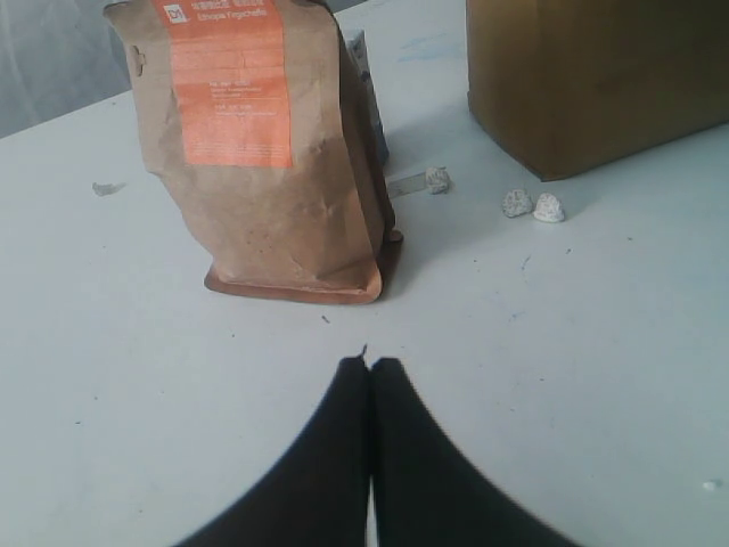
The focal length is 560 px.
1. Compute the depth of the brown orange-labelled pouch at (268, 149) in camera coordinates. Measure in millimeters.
252 millimeters
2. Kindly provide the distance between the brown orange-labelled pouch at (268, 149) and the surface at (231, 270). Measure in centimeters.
8.8 centimeters
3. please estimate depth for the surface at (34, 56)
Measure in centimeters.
66.9 centimeters
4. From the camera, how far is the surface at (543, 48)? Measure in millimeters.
327 millimeters
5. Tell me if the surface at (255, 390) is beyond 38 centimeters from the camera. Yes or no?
no
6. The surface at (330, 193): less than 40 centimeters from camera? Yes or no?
yes
